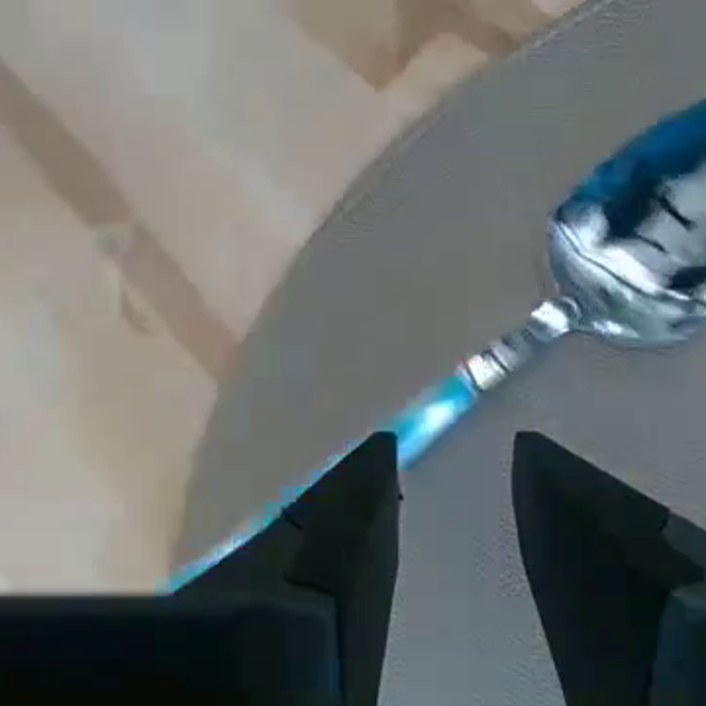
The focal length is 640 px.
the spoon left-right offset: 4.7 cm right
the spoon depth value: 14.0 cm
